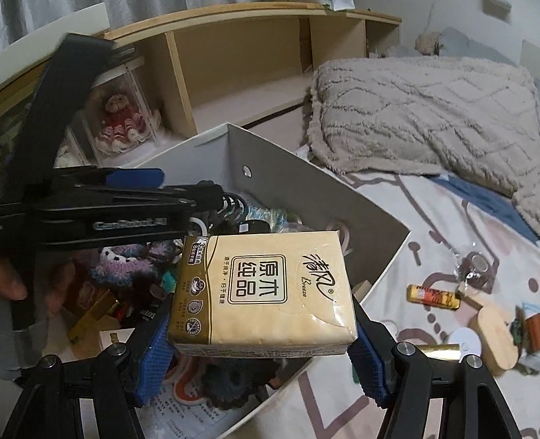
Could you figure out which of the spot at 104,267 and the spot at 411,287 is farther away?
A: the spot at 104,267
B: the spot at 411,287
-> B
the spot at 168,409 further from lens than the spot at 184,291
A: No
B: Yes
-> B
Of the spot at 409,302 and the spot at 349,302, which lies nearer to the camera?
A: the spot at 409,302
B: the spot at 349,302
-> B
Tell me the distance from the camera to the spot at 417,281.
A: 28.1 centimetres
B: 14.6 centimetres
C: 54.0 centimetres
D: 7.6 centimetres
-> A
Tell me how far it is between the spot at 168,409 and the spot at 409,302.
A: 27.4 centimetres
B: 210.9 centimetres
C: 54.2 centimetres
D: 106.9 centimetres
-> A
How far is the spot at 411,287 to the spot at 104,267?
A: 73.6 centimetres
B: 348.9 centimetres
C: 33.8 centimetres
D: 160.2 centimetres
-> C
